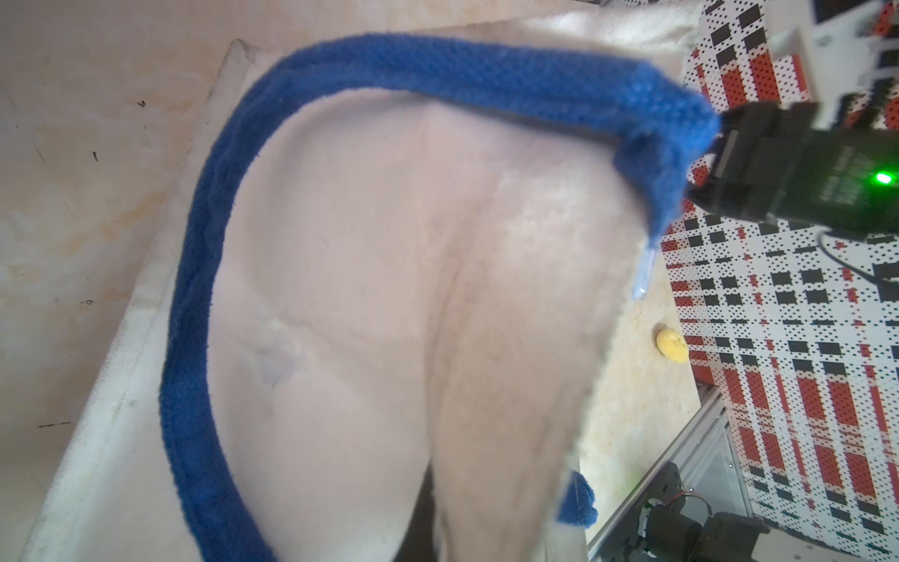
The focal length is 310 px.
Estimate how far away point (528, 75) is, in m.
0.06
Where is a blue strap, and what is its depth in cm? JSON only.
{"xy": [607, 94], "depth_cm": 5.9}
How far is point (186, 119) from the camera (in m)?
0.25
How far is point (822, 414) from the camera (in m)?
0.52
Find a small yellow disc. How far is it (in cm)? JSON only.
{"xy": [669, 340], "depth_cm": 53.6}
